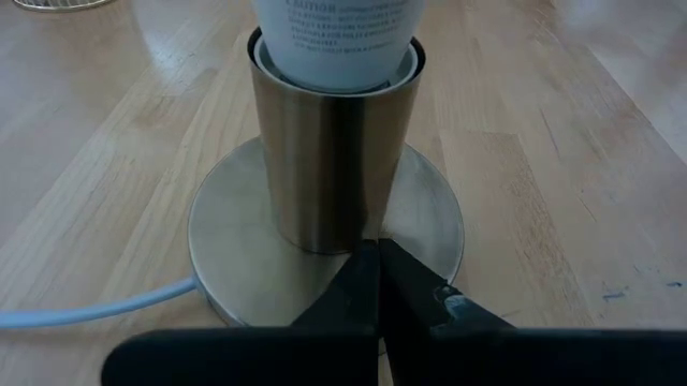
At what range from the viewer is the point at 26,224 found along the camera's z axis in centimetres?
13.8

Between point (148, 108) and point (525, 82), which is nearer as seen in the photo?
point (148, 108)

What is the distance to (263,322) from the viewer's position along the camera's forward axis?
4.44 inches

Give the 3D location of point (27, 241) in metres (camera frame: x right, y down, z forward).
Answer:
(-0.123, 0.018, 0.133)

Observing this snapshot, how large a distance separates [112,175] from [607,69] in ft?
1.039

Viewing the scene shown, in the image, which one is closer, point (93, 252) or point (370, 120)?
point (370, 120)

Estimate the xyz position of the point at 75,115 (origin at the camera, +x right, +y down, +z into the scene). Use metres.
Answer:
(-0.143, -0.043, 0.182)

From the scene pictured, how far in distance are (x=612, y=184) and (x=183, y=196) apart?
20.5 cm

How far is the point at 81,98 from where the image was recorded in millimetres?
191

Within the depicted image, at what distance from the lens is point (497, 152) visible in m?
0.181

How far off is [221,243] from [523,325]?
0.369 feet

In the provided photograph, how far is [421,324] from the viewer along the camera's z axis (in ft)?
0.204

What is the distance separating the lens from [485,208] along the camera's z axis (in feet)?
0.513

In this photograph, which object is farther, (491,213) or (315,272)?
(491,213)

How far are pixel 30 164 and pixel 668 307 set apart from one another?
0.274m

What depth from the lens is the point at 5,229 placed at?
0.445ft

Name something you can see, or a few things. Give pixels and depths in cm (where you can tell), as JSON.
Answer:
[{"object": "thin white cord", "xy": [86, 313]}, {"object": "upright tube", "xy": [333, 150], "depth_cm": 9.2}]

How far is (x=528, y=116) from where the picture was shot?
20.3 centimetres
